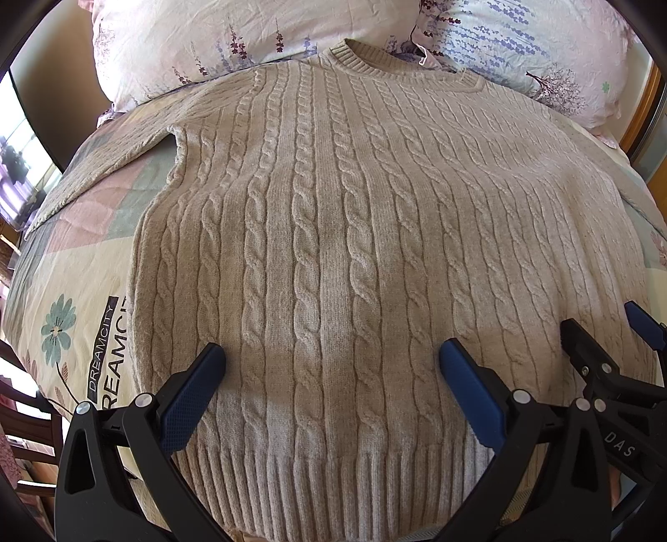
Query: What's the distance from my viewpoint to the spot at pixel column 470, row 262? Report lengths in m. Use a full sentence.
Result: From where the picture was taken, the spot at pixel column 470, row 262 is about 0.125m away.
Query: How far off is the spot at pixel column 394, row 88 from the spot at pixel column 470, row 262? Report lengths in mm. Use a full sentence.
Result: The spot at pixel column 394, row 88 lies at a distance from the spot at pixel column 470, row 262 of about 232mm.
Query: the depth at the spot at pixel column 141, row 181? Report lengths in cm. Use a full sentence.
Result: The spot at pixel column 141, row 181 lies at roughly 17.8cm from the camera.
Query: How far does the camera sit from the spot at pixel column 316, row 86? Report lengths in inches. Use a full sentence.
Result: The z-distance from the camera to the spot at pixel column 316, row 86 is 8.9in.
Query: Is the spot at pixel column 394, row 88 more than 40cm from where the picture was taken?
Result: no
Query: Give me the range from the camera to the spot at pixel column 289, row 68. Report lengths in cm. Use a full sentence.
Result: Looking through the camera, the spot at pixel column 289, row 68 is about 25.4cm away.
